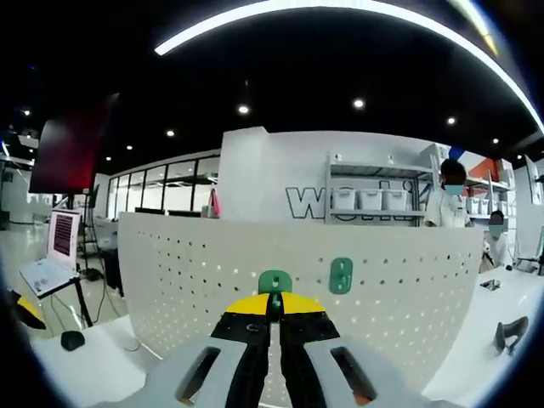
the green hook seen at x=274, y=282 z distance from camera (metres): 0.13
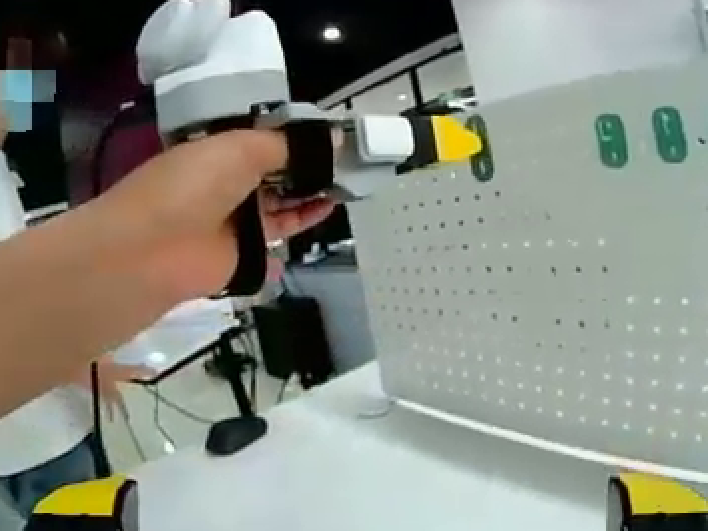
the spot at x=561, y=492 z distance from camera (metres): 0.33
